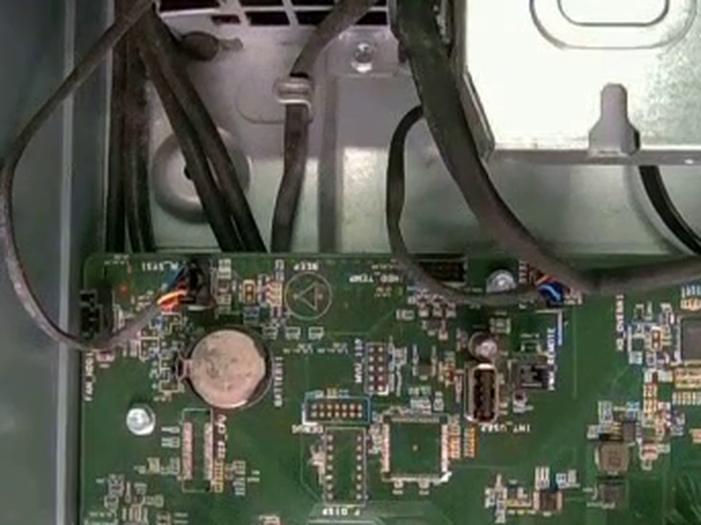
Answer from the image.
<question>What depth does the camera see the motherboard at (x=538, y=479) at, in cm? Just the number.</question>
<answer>20.6</answer>
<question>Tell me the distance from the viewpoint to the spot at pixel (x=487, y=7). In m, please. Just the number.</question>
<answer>0.133</answer>
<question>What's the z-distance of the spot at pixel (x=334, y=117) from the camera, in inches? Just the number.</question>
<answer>9.1</answer>
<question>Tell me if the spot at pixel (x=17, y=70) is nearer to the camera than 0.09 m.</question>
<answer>no</answer>
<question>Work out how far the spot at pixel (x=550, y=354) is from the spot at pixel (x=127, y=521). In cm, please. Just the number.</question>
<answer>12.0</answer>
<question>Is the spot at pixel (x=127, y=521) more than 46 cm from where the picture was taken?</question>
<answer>no</answer>
